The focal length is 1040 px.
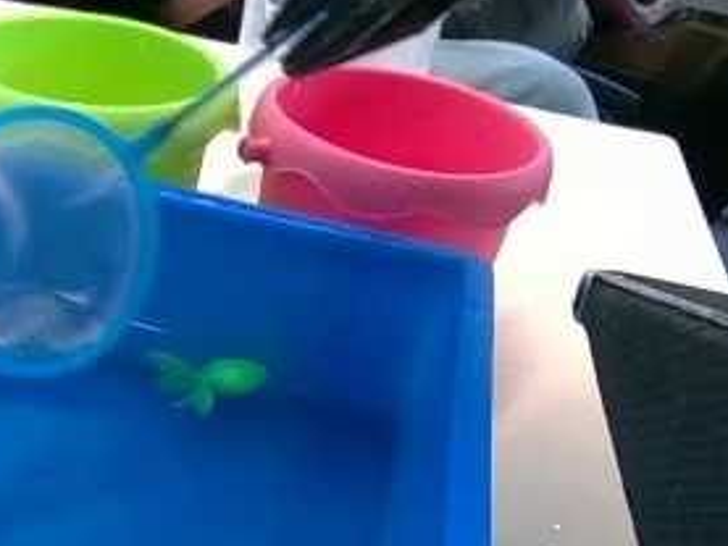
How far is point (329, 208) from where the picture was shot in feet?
1.139

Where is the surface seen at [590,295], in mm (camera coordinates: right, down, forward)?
(21, 2, 103)

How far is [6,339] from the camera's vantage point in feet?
0.937

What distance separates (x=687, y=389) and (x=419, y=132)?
35.8cm

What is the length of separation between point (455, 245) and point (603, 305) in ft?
0.834

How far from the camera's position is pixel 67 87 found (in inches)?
17.83

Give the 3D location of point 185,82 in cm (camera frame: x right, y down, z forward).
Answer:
(-7.5, -7.9, 43.0)

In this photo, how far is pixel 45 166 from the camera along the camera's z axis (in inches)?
11.51

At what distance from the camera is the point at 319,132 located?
434 millimetres

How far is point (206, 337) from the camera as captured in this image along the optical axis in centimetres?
34.9

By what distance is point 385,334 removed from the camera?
1.128 feet

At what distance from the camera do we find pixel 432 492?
267 mm

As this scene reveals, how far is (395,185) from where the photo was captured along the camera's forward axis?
0.336m

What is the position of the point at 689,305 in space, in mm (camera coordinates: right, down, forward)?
(26, 3, 88)

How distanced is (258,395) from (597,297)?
267 millimetres

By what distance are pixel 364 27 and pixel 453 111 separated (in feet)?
0.291
